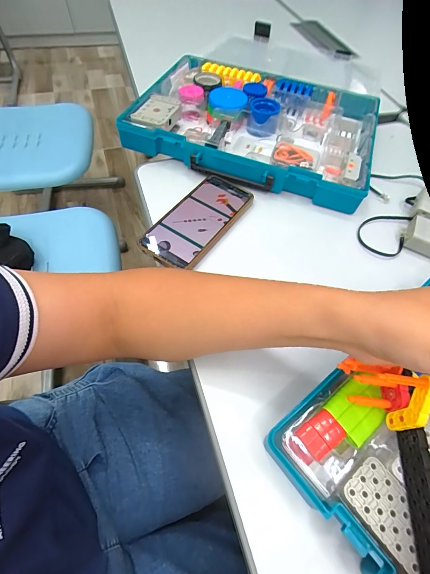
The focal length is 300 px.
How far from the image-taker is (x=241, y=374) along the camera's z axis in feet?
0.965

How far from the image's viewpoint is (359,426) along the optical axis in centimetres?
23.5

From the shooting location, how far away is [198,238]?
366 millimetres

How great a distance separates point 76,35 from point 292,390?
6.834ft

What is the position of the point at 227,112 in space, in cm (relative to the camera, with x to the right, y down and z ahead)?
(1.7, -25.2, 43.1)

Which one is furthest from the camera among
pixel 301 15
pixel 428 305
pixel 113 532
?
pixel 301 15

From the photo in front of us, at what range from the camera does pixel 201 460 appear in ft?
1.237

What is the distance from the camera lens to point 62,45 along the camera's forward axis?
1.670m

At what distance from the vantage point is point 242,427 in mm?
269

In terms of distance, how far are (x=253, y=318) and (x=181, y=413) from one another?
235mm

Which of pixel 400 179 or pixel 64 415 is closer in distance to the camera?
pixel 64 415

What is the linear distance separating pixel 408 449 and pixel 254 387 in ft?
0.415

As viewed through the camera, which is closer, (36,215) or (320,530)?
(320,530)

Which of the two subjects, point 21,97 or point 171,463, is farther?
point 21,97

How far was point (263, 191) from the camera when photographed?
41.4 cm

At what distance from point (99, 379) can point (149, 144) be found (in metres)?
0.343

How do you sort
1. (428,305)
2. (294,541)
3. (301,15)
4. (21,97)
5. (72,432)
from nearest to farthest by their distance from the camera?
(428,305) → (294,541) → (72,432) → (301,15) → (21,97)

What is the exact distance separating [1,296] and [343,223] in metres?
0.376

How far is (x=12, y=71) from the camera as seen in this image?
5.288 feet

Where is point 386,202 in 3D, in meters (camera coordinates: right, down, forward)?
(0.236, -0.117, 0.411)

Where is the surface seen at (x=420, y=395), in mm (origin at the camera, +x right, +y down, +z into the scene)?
(140, 74, 203)

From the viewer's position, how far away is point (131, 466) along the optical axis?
358 millimetres

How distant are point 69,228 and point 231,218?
57.3 cm
